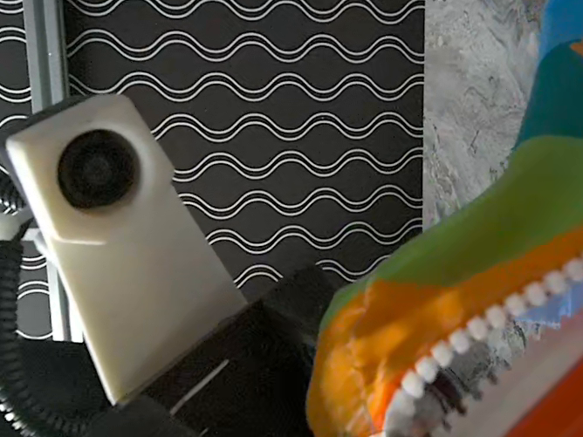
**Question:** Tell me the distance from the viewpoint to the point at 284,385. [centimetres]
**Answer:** ~17.8 centimetres

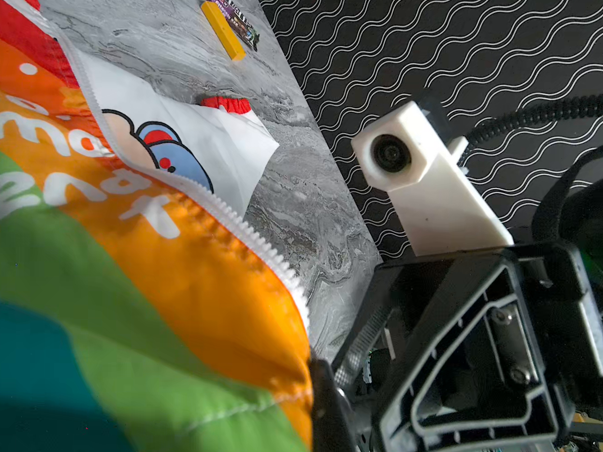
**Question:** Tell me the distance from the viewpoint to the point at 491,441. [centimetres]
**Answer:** ~11.1 centimetres

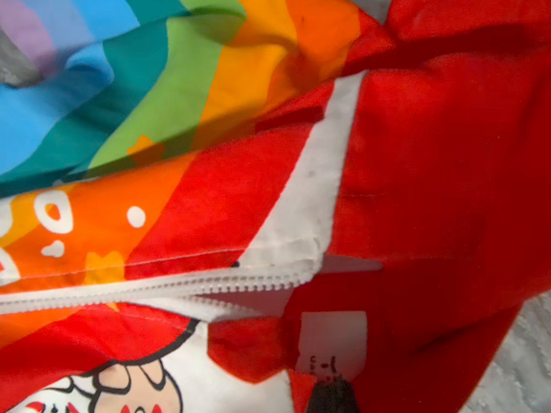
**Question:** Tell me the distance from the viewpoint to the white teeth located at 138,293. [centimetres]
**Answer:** ~14.4 centimetres

